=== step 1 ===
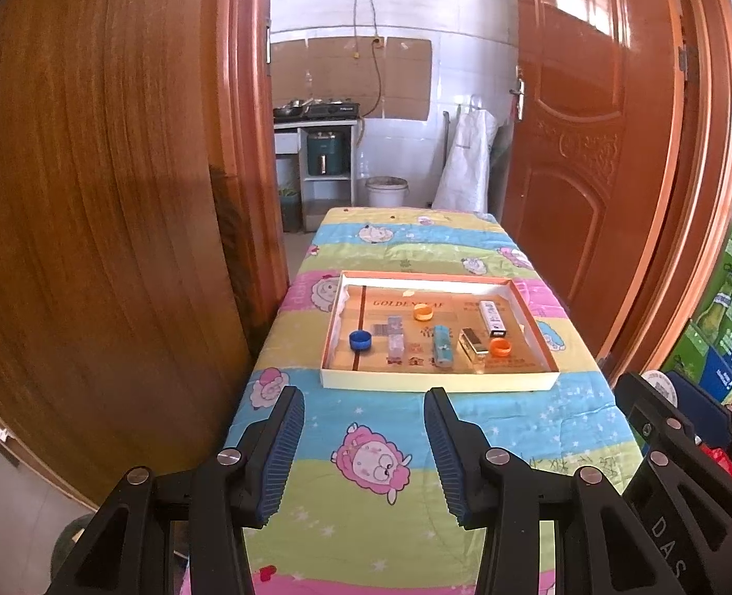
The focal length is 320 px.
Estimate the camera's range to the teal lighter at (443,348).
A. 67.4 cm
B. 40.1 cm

B. 40.1 cm

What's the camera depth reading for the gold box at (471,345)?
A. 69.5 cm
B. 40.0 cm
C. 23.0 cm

B. 40.0 cm

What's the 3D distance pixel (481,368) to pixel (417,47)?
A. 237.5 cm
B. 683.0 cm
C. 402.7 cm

A. 237.5 cm

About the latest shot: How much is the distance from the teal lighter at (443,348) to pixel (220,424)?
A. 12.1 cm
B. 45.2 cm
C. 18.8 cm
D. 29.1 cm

D. 29.1 cm

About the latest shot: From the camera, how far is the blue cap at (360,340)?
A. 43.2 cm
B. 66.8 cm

A. 43.2 cm

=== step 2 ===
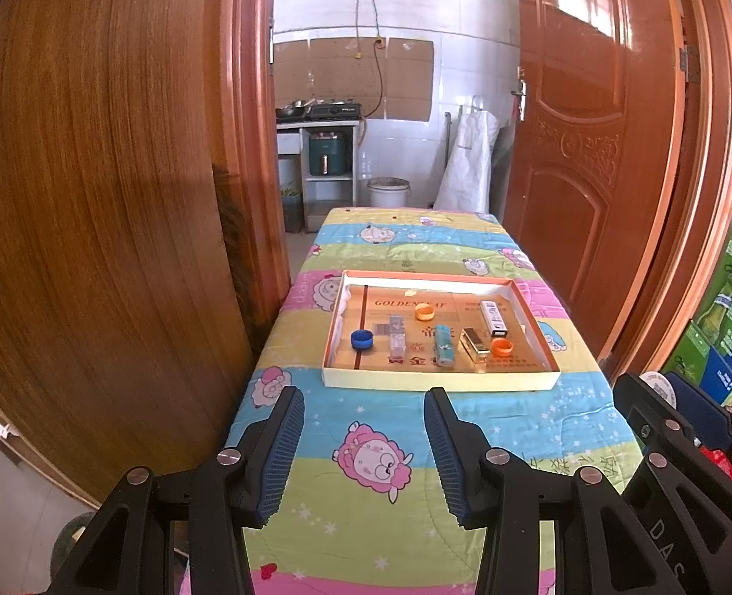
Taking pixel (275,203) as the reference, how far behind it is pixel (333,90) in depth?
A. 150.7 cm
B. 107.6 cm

A. 150.7 cm

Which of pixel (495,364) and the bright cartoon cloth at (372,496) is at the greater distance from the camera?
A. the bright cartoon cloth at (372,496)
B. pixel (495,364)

B. pixel (495,364)

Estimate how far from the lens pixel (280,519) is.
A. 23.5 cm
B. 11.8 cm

A. 23.5 cm

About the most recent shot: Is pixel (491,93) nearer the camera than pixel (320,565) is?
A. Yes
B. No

B. No

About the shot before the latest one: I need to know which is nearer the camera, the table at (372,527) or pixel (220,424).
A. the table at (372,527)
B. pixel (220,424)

A. the table at (372,527)

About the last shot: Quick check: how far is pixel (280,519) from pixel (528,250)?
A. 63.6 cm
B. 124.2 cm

B. 124.2 cm

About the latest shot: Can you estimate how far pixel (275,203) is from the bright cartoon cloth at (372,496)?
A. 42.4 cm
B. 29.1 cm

A. 42.4 cm

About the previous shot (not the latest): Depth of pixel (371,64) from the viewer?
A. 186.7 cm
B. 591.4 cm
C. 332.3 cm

A. 186.7 cm

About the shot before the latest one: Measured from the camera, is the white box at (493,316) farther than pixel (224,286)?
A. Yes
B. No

A. Yes

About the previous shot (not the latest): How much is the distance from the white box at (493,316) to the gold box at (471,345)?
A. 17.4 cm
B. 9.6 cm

B. 9.6 cm

